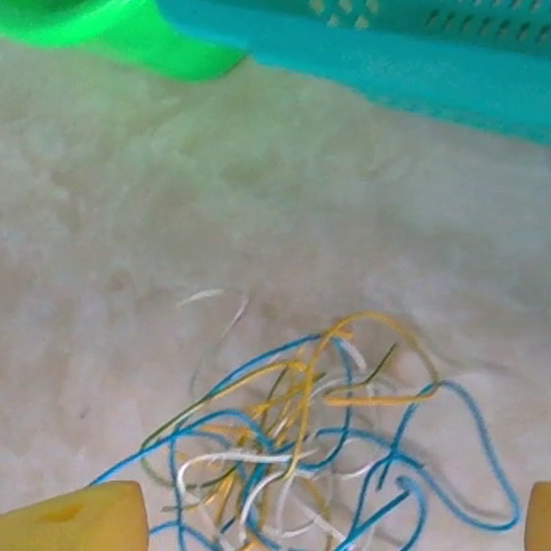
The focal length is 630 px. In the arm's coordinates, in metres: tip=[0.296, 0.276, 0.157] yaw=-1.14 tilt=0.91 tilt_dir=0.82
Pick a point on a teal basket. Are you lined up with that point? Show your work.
Teal basket: pixel (494, 92)
Where the gripper would land if lowered vertically: (517, 515)
Error right in the image ≈ 0.024 m (measured in the arm's xy plane; from this camera angle, the point appears left of the landing spot)
Error up in the image ≈ 0.095 m
Image right, in the arm's axes = (cos(yaw), sin(yaw)) = (cos(-1.14), sin(-1.14)) = (0.418, -0.909)
Image up, in the arm's axes = (-sin(yaw), cos(yaw)) = (0.909, 0.418)
Move = error right × image right + error up × image up = 0.024 × (0.418, -0.909) + 0.095 × (0.909, 0.418) = (0.096, 0.018) m
New position = tip + move = (0.296, 0.276) + (0.096, 0.018) = (0.392, 0.294) m
Distance to move = √(0.096² + 0.018²) = 0.098 m
Lined up (within 0.02 m)? 0.098 ≥ 0.02, so no
